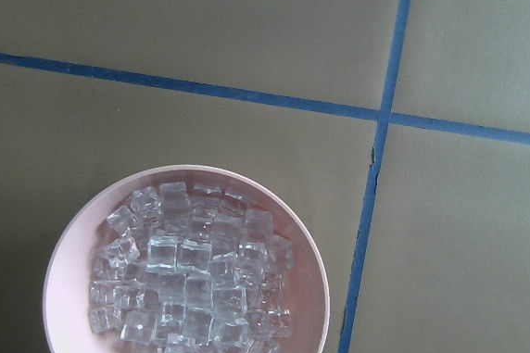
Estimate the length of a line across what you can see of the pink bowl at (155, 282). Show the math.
Actual size ≈ 19.8 cm
Endpoints: (44, 282), (326, 282)
Apparent size = 326 - 44 = 282 px
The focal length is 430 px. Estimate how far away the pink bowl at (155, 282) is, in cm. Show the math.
Distance from the camera = focal length × actual size / apparent size = 430 × 19.8 / 282 = 30.2 cm
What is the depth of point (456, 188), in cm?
39.4
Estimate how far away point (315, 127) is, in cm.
39.0
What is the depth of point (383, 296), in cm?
40.0
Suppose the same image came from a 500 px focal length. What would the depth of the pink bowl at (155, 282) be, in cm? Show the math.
Distance from the camera = focal length × actual size / apparent size = 500 × 19.8 / 282 = 35.1 cm
